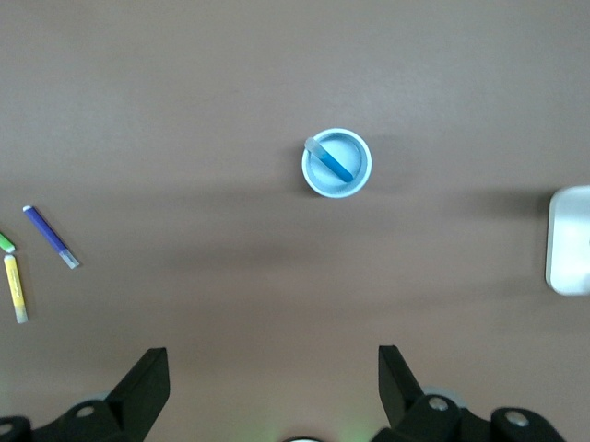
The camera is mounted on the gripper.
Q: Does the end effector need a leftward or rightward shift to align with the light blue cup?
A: To line up with the light blue cup, the gripper must shift right.
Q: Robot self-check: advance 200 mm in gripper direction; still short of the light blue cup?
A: yep
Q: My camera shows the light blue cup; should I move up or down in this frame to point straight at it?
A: To point straight at the light blue cup, the robot's hand shifts in its camera picture up.
